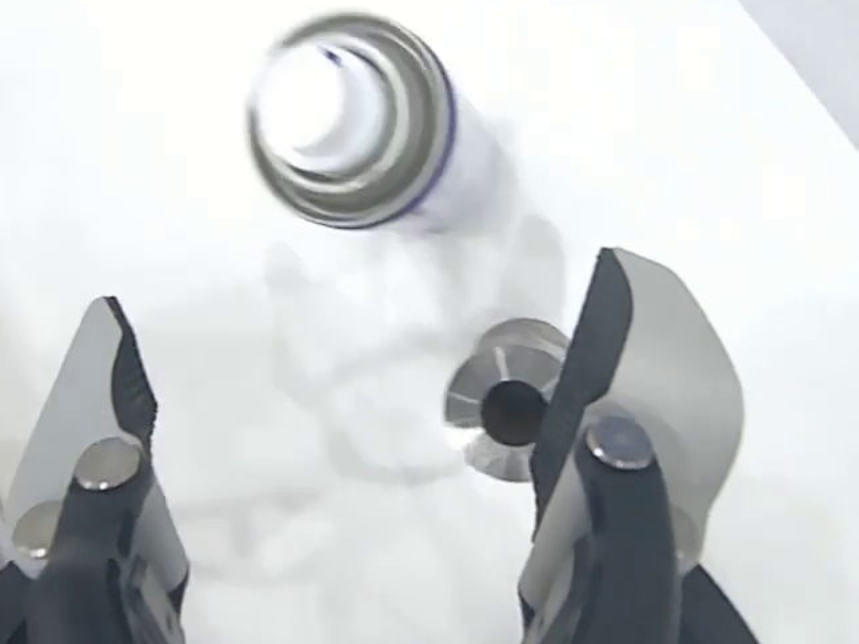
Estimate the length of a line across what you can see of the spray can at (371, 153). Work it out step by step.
Real size ~ 4.2 cm
Opposite edges: (370, 227), (373, 18)
Apparent size = sqrt((373 - 370)**2 + (227 - 18)**2) = 209 px
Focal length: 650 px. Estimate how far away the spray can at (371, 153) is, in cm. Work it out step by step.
Distance = focal length * real size / apparent size = 650 * 4.2 / 209 = 13.1 cm
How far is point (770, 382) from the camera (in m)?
0.201
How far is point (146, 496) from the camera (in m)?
0.086
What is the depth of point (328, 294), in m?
0.239
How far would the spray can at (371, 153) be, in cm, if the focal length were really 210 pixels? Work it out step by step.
Distance = focal length * real size / apparent size = 210 * 4.2 / 209 = 4.2 cm
